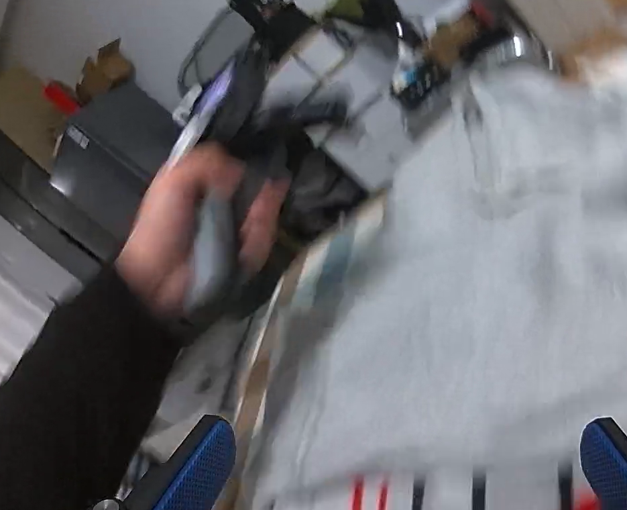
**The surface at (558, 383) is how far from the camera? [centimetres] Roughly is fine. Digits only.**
19

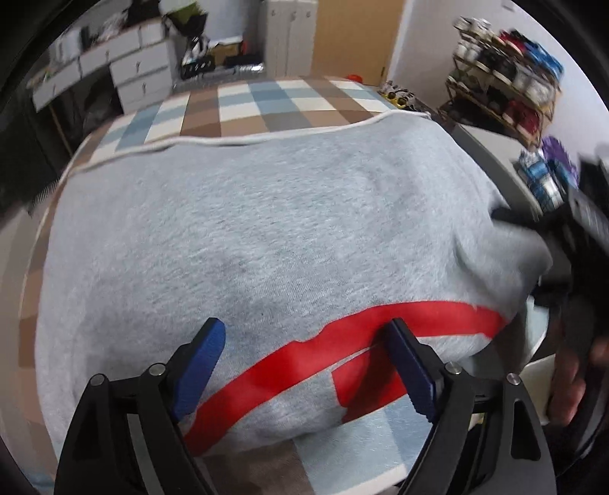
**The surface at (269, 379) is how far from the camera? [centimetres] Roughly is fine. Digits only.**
11

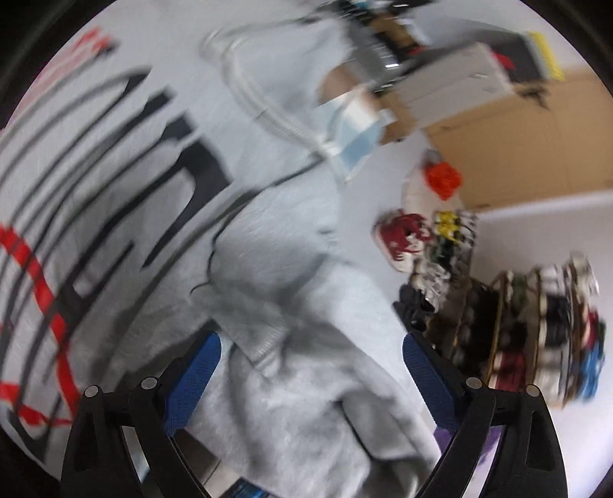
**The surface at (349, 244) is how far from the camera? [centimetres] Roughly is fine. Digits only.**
85

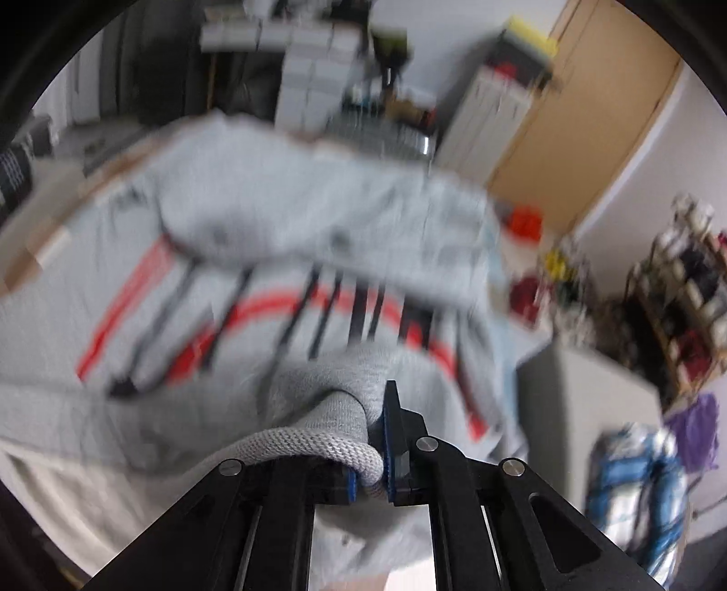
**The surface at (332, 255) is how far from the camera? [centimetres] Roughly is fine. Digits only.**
24

